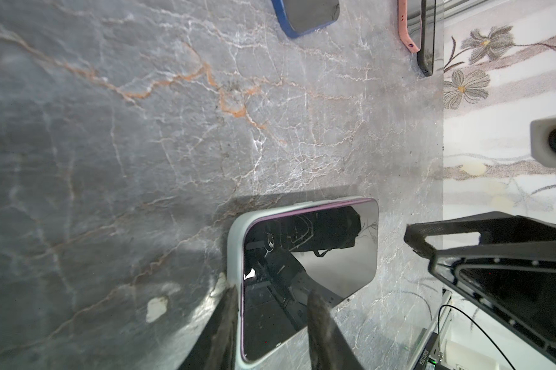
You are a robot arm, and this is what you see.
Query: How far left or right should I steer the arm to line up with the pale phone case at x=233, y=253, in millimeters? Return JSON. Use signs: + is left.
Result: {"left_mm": 19}
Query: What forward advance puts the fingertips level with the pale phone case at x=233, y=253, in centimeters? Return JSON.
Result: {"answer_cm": 2}
